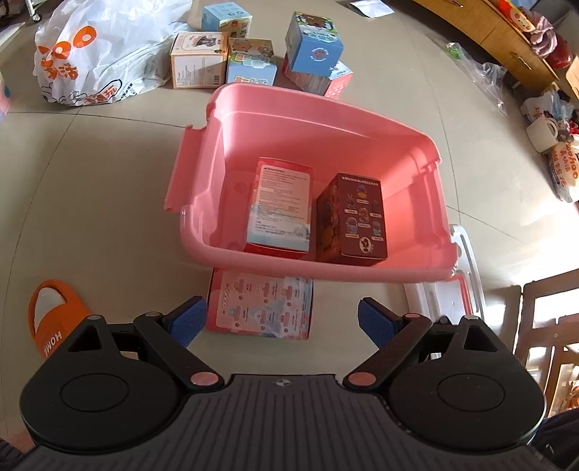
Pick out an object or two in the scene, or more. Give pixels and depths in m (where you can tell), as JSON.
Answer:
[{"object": "pink illustrated box", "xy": [260, 308]}, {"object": "brown box", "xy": [353, 217], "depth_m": 0.291}, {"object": "white plastic bag", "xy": [101, 54]}, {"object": "wooden cabinet", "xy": [507, 36]}, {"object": "pink bin", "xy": [361, 126], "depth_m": 0.280}, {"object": "white lid", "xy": [452, 297], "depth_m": 0.383}]

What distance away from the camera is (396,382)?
0.189ft

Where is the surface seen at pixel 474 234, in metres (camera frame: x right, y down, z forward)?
(0.379, -0.009, 0.449)

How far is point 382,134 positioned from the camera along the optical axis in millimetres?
287

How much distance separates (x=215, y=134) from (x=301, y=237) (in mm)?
140

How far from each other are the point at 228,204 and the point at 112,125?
0.850 feet

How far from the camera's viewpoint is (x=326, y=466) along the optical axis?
35 mm

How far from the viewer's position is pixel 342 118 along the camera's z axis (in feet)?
0.89

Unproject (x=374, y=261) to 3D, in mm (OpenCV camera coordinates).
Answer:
(98, 25, 293)

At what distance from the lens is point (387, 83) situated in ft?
1.71

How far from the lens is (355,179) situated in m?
0.30

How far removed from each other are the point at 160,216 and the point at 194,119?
0.17 metres

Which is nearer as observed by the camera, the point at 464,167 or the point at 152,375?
the point at 152,375

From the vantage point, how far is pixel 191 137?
235 millimetres

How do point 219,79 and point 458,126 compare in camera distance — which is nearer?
point 219,79

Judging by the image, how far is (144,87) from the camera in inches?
14.50

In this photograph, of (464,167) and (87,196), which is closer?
(87,196)

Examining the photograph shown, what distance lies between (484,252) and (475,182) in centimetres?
17.5
